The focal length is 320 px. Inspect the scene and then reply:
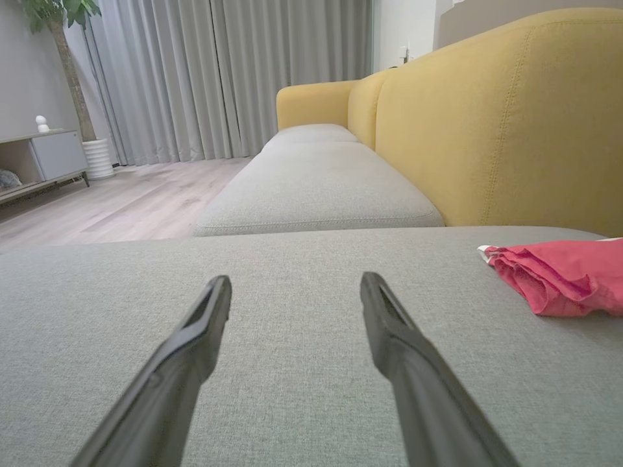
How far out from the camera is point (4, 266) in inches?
17.43

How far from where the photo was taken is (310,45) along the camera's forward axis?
340.9 centimetres

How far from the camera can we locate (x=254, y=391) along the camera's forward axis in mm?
213

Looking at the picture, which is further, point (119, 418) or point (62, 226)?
point (62, 226)

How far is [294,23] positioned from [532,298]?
12.323 ft

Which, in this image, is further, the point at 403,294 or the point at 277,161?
the point at 277,161

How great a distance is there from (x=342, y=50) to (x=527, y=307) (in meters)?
3.69

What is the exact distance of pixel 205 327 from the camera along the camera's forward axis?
80 mm

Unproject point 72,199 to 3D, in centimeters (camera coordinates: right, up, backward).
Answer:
(-189.2, 27.4, -242.1)

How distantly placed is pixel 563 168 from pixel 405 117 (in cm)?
58.9

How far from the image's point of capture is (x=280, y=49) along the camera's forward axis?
134.45 inches

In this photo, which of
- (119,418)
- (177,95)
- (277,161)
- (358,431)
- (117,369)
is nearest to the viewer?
(119,418)

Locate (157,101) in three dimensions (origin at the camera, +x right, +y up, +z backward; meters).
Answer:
(-1.715, 1.468, -3.559)

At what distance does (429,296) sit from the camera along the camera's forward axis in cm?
30.3

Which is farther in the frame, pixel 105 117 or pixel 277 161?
pixel 105 117

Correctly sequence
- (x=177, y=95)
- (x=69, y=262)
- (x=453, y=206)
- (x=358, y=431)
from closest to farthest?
1. (x=358, y=431)
2. (x=69, y=262)
3. (x=453, y=206)
4. (x=177, y=95)

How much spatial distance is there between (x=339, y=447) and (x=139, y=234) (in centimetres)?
169.6

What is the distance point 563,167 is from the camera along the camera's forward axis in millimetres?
560

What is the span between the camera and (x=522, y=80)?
53.6 cm

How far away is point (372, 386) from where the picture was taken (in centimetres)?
21.4

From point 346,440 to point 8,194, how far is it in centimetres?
275.4

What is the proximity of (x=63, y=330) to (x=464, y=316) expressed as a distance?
364mm

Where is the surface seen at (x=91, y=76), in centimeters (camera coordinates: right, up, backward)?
(-240.0, 172.6, -343.3)
